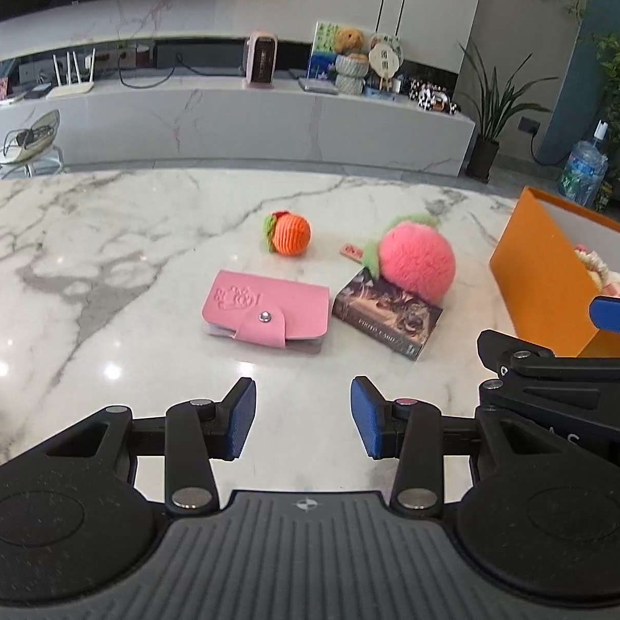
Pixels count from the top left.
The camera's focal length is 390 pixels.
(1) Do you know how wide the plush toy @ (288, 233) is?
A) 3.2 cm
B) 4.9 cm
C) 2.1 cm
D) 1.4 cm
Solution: B
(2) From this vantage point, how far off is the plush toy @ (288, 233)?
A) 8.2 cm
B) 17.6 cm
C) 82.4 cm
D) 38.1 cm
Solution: D
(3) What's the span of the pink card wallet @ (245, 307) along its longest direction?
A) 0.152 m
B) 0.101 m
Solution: B
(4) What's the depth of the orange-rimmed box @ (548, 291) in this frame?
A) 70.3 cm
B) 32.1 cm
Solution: B
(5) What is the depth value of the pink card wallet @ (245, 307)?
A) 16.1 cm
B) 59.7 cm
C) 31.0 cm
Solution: C
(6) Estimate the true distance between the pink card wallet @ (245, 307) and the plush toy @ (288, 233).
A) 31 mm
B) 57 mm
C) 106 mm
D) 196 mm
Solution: C
